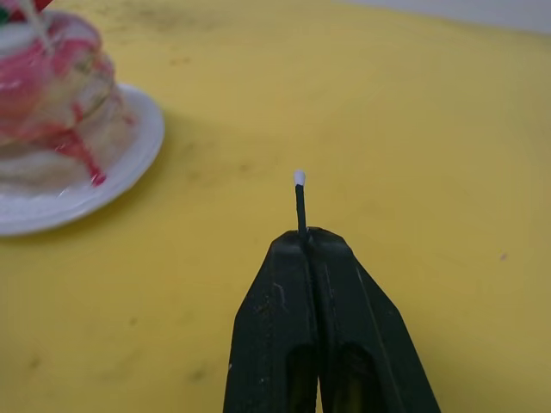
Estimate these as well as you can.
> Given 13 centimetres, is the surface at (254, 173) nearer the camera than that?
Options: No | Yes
No
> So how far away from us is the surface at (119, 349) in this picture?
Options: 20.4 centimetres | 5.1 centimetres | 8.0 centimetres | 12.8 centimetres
12.8 centimetres
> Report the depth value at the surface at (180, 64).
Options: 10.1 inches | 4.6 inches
10.1 inches
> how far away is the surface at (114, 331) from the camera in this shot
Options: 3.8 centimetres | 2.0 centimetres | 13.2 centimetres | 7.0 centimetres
13.2 centimetres
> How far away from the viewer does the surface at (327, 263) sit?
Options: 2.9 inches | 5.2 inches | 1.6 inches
2.9 inches
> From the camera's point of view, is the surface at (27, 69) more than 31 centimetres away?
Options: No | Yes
No
